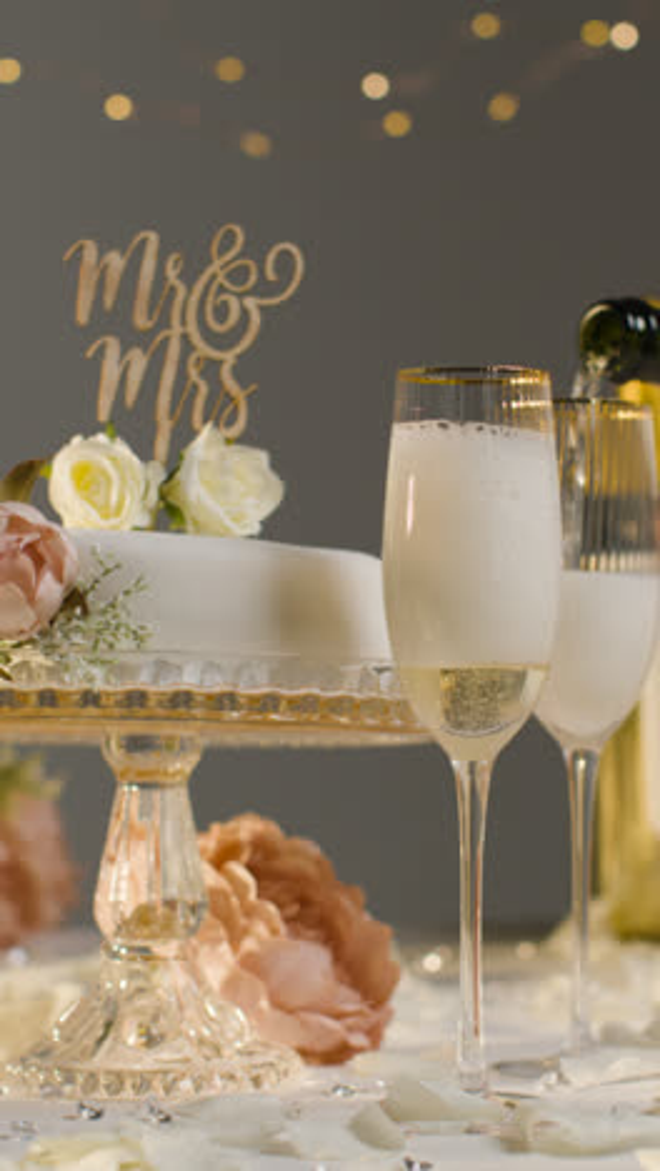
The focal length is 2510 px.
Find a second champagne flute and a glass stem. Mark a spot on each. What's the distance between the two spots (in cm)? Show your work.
Second champagne flute: pixel (473, 594), depth ≈ 78.8 cm
Glass stem: pixel (471, 919), depth ≈ 79.8 cm
Gap across the image ≈ 10.3 cm
Depth gap = 79.8 − 78.8 = 1.0 cm
Distance = √(gap across the image² + depth gap²) = √(10.3² + 1.0²) = 10.3 cm
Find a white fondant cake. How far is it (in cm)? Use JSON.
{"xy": [246, 594], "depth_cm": 84.9}
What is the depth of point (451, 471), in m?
0.80
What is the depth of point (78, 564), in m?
0.84
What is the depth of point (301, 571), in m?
0.86
